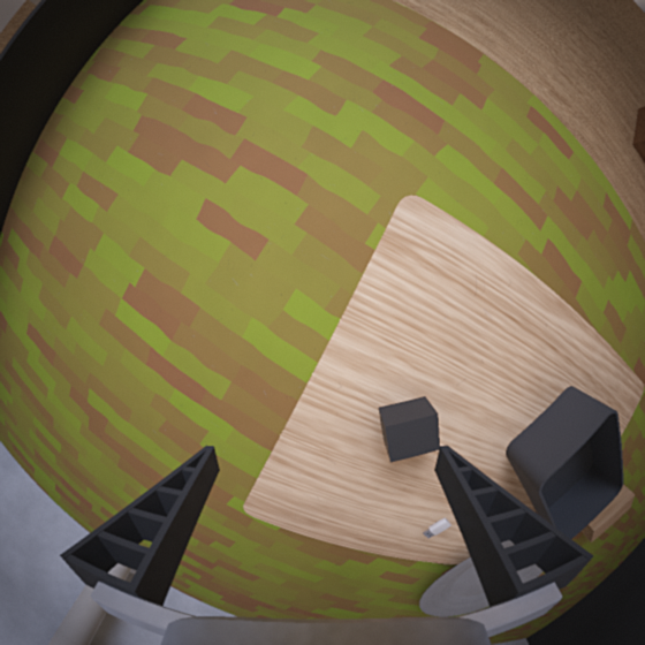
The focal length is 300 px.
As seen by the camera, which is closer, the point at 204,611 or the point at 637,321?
the point at 637,321

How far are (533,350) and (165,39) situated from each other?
48.8cm

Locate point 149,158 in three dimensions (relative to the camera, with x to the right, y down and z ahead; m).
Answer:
(-0.154, -0.146, 0.204)

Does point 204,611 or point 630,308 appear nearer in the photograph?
point 630,308

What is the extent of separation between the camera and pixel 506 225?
210 millimetres

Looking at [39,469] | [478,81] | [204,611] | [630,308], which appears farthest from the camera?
[204,611]

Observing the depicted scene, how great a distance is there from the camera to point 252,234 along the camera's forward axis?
0.216 meters

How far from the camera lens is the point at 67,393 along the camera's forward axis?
246 millimetres

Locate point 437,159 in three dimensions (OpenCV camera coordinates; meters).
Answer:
(0.093, -0.132, 0.202)

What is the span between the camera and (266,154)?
20.4 centimetres

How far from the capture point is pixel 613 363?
0.228 m

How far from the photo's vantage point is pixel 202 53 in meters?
0.183

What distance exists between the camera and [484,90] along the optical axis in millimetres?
186

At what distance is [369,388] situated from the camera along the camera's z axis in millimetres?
234

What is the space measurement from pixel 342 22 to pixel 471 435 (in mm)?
414

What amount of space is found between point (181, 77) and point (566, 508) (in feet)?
2.156

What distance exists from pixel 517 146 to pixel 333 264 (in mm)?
207

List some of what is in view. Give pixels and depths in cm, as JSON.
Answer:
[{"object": "block", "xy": [409, 429], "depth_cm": 20.5}, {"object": "plug", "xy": [437, 528], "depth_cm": 25.5}, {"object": "bin", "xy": [582, 471], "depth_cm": 25.2}]
